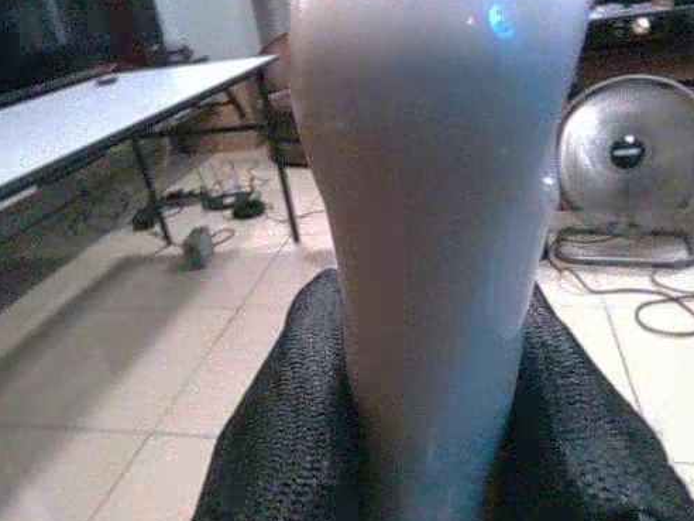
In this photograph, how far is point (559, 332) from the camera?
7.1 centimetres

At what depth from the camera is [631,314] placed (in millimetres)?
1366

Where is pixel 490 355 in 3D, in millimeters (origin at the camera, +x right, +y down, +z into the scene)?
(14, 9, 57)

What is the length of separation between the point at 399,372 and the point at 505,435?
1.8 centimetres

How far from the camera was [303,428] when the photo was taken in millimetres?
60

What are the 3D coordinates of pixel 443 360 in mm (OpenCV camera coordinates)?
(9, 10, 56)

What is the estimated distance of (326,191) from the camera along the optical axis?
58 mm

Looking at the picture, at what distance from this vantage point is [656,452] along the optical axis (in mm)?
62

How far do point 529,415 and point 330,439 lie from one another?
0.074ft

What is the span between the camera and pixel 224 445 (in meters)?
0.07

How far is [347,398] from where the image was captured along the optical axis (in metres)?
0.06

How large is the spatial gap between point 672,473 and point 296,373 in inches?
1.59

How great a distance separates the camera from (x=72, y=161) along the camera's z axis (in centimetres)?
98.5

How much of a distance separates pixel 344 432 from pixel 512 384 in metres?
0.02

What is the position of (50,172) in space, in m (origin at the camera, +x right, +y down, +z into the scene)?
(-0.477, -0.140, 0.940)

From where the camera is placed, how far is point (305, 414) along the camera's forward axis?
61 mm
